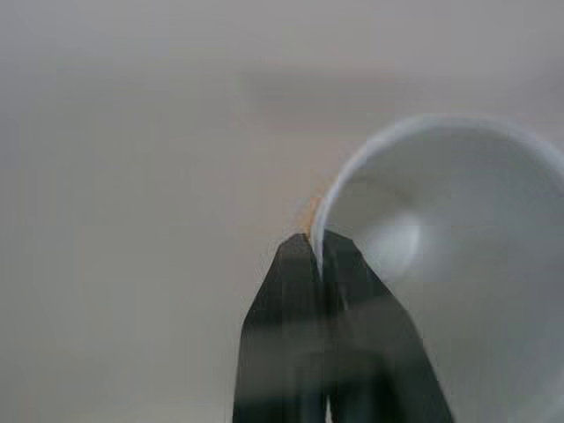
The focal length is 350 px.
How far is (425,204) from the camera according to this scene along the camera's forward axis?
0.13 metres

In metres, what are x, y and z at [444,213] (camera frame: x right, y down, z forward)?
(0.063, 0.001, 0.131)

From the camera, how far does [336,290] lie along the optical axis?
2.76 inches

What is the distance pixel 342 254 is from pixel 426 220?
7.5 centimetres

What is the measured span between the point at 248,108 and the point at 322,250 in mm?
92

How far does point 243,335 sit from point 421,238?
0.10 metres

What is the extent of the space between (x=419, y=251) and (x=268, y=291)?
9.5 cm

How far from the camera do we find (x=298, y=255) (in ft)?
0.26

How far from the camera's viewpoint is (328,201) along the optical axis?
0.305 ft

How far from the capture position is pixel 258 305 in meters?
0.07

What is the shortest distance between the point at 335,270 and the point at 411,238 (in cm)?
8.2

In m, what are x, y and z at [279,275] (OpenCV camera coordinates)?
(0.000, 0.013, 0.072)

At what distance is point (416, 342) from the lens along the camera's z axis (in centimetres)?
6.5

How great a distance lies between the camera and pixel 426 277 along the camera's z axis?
139mm

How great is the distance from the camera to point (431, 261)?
0.14 metres

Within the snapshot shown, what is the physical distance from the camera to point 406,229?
0.468 ft

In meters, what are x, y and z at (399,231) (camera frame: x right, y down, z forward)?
(0.050, 0.008, 0.143)
